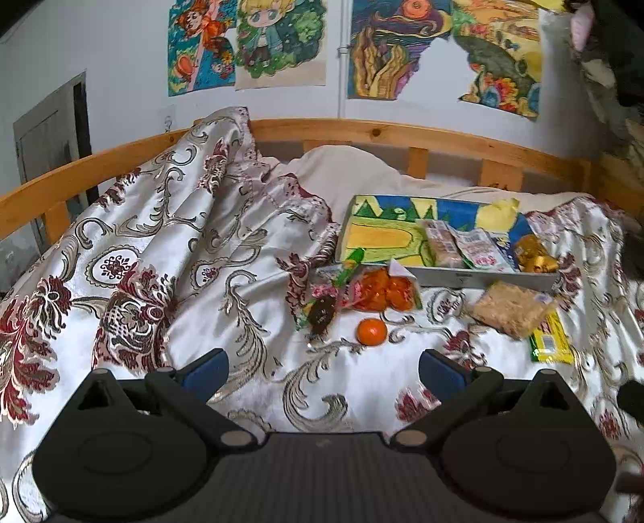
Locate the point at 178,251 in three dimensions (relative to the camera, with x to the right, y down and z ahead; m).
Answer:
(-0.180, -0.035, 0.335)

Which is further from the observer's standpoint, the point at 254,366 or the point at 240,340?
the point at 240,340

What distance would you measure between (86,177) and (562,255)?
83.9 cm

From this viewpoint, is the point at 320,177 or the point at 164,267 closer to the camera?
the point at 164,267

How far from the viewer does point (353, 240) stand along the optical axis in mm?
523

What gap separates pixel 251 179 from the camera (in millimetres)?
552

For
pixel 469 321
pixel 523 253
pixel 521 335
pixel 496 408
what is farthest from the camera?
pixel 523 253

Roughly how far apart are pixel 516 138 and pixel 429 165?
278 mm

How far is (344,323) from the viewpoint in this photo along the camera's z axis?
1.159ft

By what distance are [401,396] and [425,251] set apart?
293 millimetres

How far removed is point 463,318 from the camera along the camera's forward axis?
13.65 inches

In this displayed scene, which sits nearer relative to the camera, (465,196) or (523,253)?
(523,253)

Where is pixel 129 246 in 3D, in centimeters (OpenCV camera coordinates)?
(-25.4, -4.4, 32.6)

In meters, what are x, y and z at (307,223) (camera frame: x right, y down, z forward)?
(-0.030, -0.101, 0.525)

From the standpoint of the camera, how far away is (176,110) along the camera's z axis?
744 millimetres

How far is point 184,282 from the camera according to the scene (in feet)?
1.210

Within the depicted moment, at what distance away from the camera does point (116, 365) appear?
0.188 metres

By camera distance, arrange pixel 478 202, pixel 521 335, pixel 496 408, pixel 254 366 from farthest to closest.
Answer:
pixel 478 202 → pixel 521 335 → pixel 254 366 → pixel 496 408

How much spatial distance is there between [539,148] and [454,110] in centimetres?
27.0

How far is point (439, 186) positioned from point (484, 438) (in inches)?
26.41

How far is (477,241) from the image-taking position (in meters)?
0.486

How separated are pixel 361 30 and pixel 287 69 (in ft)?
0.733

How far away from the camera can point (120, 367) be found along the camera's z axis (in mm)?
191
